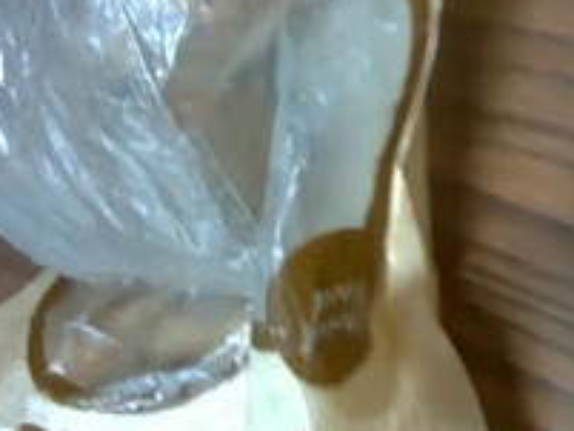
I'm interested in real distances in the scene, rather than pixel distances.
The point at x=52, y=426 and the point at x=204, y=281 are 2.3 in apart.
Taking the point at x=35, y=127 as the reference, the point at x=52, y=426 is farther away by 2.0 in.
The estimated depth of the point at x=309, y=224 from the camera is 5.1 in.
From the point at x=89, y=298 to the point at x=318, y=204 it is 2.9 in.
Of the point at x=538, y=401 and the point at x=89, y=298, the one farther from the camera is the point at x=89, y=298.
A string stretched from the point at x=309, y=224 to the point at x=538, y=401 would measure 2.3 in.
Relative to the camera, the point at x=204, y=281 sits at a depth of 5.9 in.
